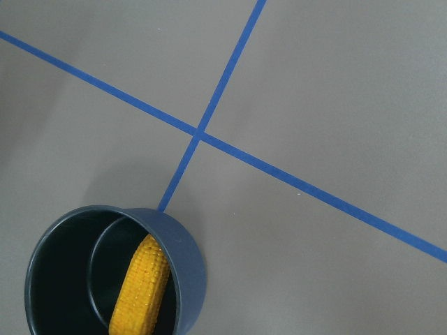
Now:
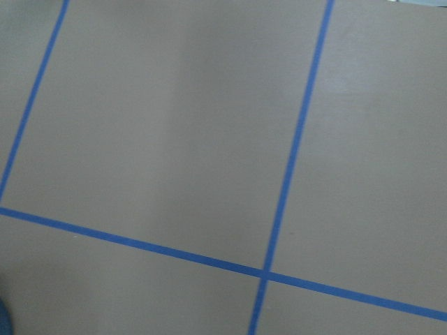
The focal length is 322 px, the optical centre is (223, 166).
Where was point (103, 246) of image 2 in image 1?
[363, 226]
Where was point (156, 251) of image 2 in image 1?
[441, 257]
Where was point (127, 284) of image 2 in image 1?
[387, 286]
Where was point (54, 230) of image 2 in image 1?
[298, 188]
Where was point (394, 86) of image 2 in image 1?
out of view
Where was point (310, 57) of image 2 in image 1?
out of view
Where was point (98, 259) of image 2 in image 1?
[351, 242]
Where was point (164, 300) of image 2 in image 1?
[439, 324]
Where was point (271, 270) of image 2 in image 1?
out of view
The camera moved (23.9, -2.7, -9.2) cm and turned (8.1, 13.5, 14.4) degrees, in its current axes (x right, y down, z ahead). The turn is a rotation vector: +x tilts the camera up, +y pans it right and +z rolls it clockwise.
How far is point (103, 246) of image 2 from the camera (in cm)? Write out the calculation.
In image 1: (363, 226)
Lens distortion: small
With the camera's turn undone = (363, 226) rotated by (-8.1, -13.5, -14.4) degrees = (298, 242)
Shift in x = 298 - 103 = 195 px
Pixels from centre = 298 - 223 = 75 px
Depth = (focal length * move right - pixels from centre * move ahead) / shift = (322 * 23.9 - 75 * (-9.2)) / 195 = (7695.8 - (-690)) / 195 = 8385.8 / 195 = 43.0 cm
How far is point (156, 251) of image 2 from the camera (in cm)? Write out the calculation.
In image 1: (441, 257)
Lens distortion: small
With the camera's turn undone = (441, 257) rotated by (-8.1, -13.5, -14.4) degrees = (369, 249)
Shift in x = 369 - 156 = 213 px
Pixels from centre = 369 - 223 = 146 px
Depth = (focal length * move right - pixels from centre * move ahead) / shift = (322 * 23.9 - 146 * (-9.2)) / 213 = (7695.8 - (-1343.2)) / 213 = 9039 / 213 = 42.4 cm
